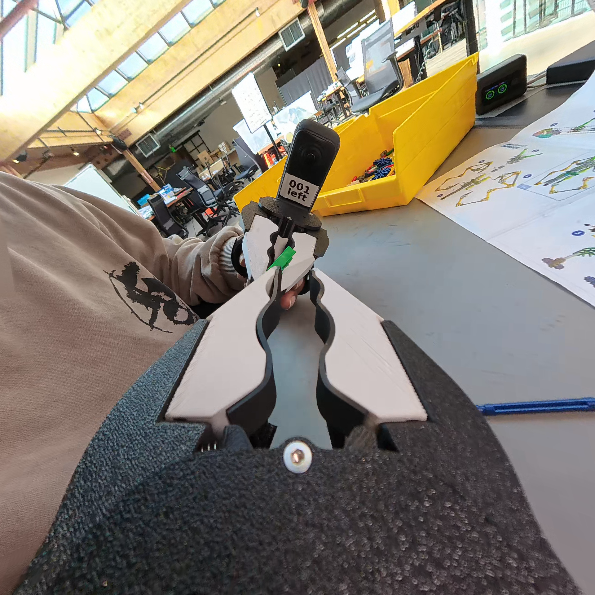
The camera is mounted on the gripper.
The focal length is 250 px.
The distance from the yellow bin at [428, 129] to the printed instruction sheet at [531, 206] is 193 mm.
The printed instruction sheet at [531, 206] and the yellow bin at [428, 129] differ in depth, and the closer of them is the printed instruction sheet.
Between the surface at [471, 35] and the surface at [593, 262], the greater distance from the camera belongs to the surface at [471, 35].
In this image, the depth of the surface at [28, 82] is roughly 3699 mm.
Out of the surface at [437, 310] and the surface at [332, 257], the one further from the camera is the surface at [332, 257].
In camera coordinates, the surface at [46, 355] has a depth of 221 mm.
